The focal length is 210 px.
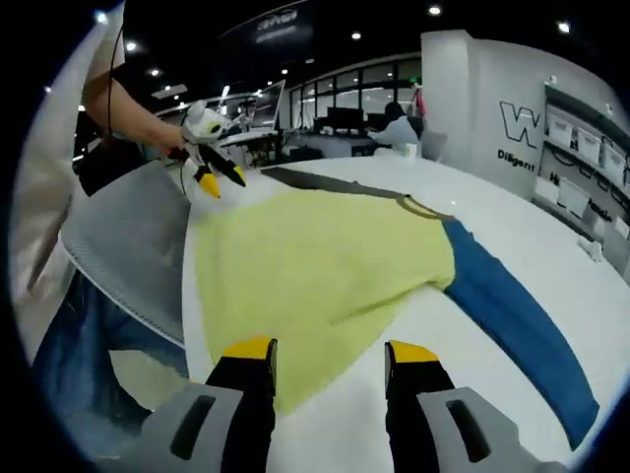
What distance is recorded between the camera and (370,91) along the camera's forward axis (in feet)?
11.32

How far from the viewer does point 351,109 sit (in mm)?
2586

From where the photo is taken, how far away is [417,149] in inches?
76.18

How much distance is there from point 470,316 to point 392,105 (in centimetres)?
240.2

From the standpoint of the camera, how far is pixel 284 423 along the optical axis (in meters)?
0.10

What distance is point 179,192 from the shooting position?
1.390ft

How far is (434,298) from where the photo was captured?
0.645 ft

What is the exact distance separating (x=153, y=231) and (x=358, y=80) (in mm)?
5098

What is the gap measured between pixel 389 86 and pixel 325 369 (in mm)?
4493

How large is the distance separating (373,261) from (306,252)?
0.09 metres

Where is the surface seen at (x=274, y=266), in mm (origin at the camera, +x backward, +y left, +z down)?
(-241, 62, 23)

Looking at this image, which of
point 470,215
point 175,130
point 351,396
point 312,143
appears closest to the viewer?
point 351,396

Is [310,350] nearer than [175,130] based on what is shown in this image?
Yes

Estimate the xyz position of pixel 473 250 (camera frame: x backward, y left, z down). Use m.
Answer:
(-0.262, -0.225, 0.005)

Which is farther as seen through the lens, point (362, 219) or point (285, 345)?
point (362, 219)

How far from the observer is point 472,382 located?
0.11 m

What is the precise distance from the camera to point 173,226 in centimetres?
31.0
